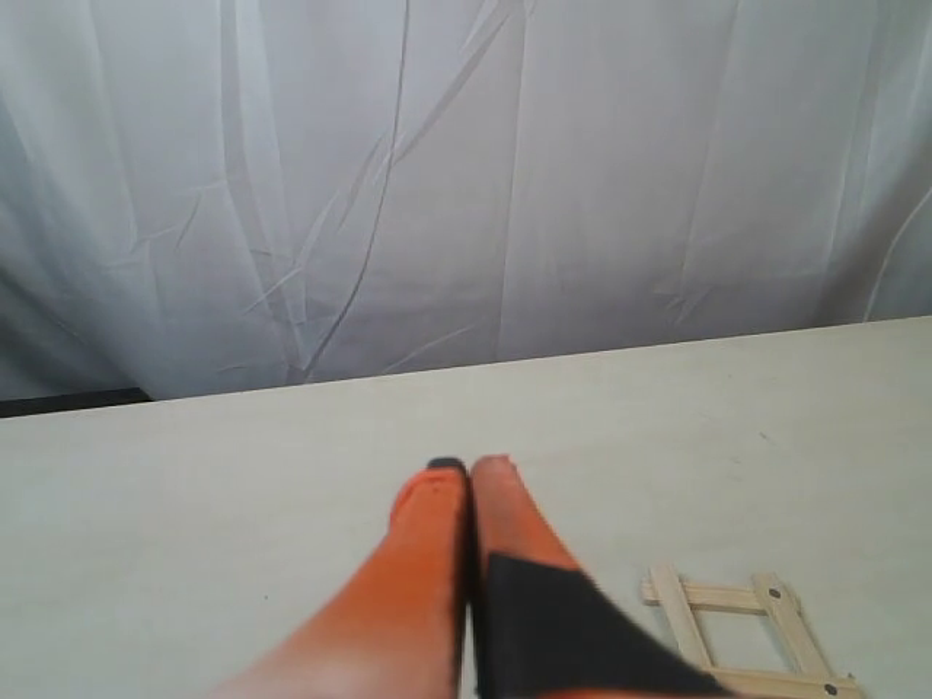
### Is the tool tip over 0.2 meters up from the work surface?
Yep

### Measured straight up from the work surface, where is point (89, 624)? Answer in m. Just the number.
0.000

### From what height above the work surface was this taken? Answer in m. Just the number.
0.410

